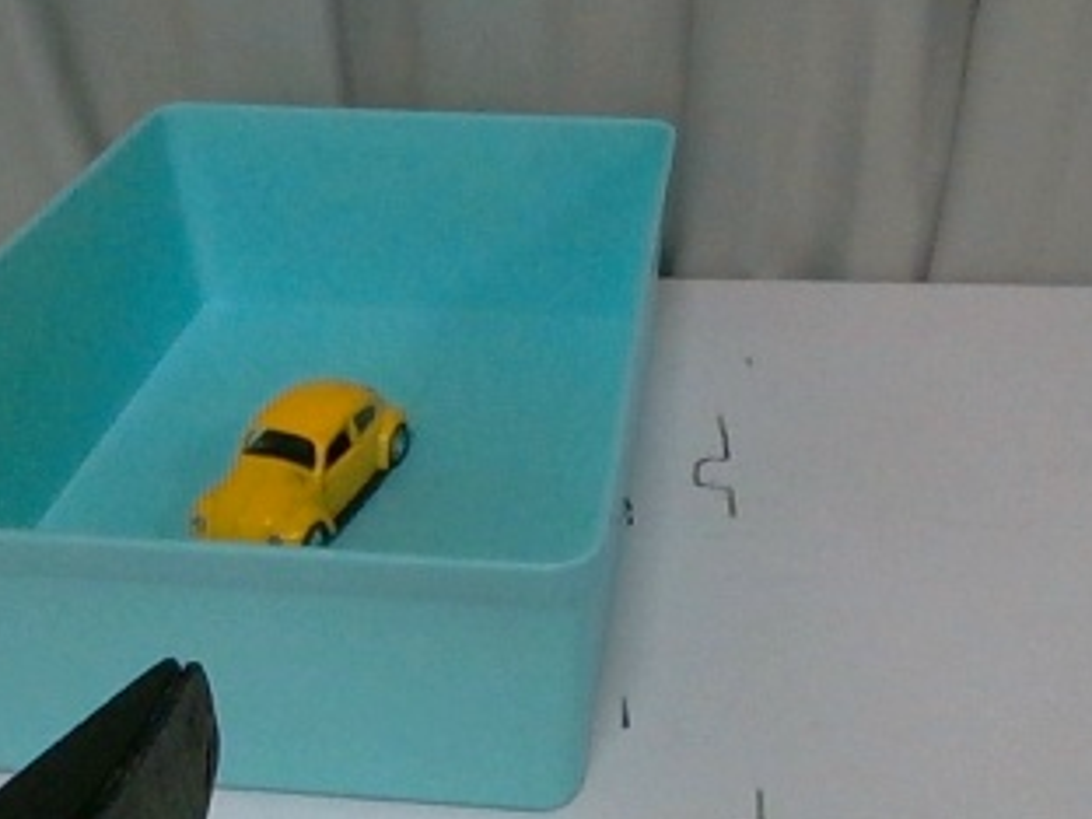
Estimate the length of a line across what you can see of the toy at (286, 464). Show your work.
Real size ≈ 4.7 cm
Endpoints: (246, 436), (352, 510)
Size in the image = sqrt((352 - 246)^2 + (510 - 436)^2) = 129 px
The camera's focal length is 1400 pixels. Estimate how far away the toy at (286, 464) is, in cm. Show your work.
Depth = focal length * real size / size in the image = 1400 * 4.7 / 129 = 51.0 cm
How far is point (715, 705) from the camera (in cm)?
45.4
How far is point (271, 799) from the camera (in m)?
0.418
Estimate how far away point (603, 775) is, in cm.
42.9
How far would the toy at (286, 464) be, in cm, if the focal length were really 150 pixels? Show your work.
Depth = focal length * real size / size in the image = 150 * 4.7 / 129 = 5.5 cm
